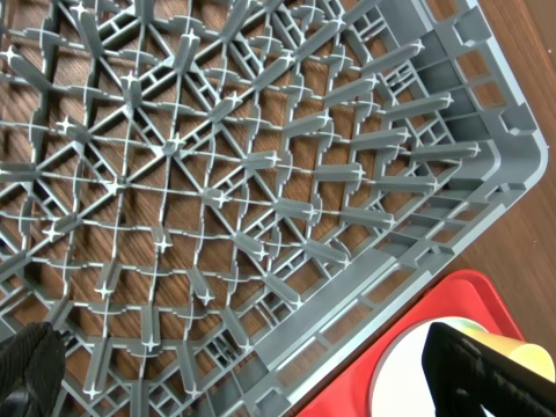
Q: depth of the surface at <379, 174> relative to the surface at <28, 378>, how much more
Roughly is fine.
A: 13 in
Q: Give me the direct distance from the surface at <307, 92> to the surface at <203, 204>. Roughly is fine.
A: 6 in
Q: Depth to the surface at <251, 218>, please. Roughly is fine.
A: 15 in
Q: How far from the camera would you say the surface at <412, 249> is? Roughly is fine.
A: 15 in
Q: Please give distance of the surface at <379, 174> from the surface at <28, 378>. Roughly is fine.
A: 15 in
